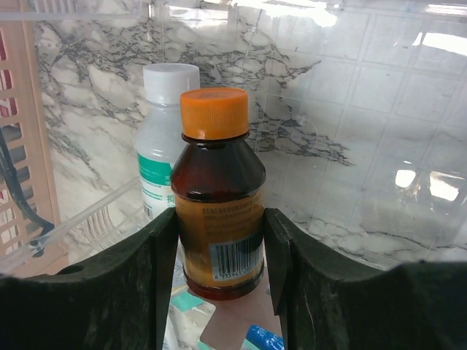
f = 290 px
Considering only the image's vertical axis, to reach the teal label seen at (154, 171), which way does the orange cap seen at (214, 115) need to move?

Down

What direction should the gripper shift laterally to get farther from the teal label seen at (154, 171)?

Right

